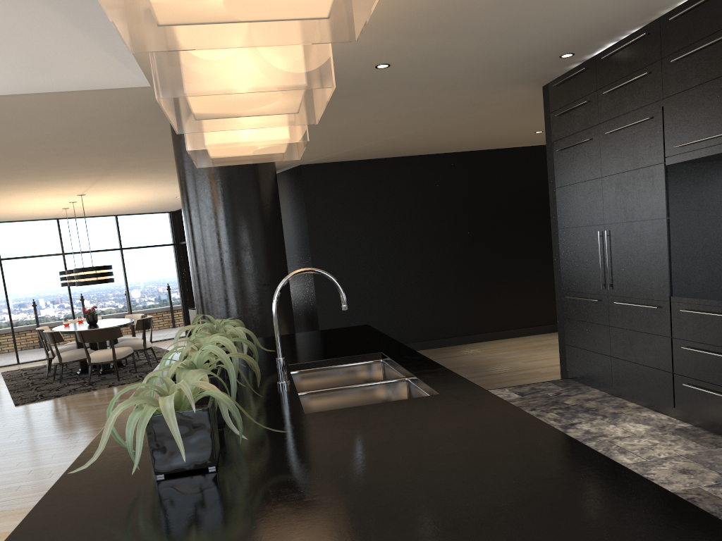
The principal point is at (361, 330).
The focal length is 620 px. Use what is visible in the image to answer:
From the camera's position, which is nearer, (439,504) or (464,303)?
(439,504)

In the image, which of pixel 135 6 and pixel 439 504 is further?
pixel 135 6

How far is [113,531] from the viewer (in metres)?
1.15

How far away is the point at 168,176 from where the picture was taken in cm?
821

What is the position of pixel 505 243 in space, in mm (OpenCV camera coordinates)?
(2096, -1255, 9002)

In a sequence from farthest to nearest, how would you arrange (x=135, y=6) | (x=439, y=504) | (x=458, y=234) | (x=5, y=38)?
1. (x=458, y=234)
2. (x=5, y=38)
3. (x=135, y=6)
4. (x=439, y=504)

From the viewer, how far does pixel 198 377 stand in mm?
1512

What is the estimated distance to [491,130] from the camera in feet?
23.8

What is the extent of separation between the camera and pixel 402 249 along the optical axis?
8750 mm

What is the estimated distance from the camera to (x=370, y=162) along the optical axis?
854cm

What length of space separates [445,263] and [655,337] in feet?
16.0

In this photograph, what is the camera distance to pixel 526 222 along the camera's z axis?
9020mm

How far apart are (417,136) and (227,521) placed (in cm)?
657

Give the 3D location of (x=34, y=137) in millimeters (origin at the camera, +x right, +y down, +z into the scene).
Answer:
(-2734, -1615, 5219)

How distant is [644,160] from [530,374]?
313 centimetres

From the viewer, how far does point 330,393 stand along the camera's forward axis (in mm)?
2305

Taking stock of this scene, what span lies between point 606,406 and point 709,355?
3.16ft

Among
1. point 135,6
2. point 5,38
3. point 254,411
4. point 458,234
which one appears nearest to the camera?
point 135,6

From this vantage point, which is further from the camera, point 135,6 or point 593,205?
point 593,205

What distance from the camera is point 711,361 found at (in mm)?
3669

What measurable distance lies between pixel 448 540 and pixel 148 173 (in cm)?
772

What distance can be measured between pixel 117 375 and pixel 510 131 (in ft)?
20.6

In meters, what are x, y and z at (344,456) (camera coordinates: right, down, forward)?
(-0.04, 0.29, 1.43)
